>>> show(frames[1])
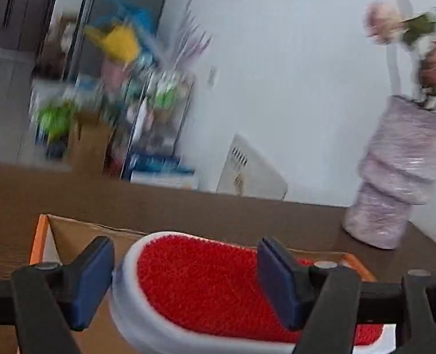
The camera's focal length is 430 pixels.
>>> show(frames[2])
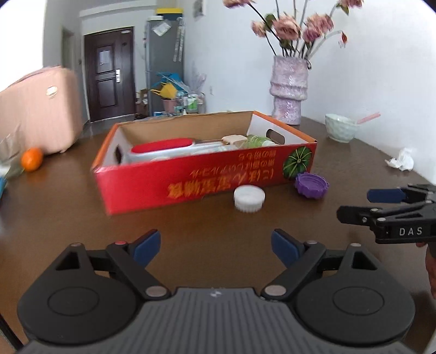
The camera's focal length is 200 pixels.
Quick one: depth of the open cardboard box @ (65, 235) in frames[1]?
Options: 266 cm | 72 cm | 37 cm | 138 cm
37 cm

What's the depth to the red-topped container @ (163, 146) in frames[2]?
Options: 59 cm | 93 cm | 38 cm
38 cm

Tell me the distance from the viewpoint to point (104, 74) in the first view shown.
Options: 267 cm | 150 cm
267 cm

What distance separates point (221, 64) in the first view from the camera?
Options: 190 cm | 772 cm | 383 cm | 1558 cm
190 cm

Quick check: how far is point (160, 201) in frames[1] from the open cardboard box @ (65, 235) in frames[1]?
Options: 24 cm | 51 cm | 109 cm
24 cm

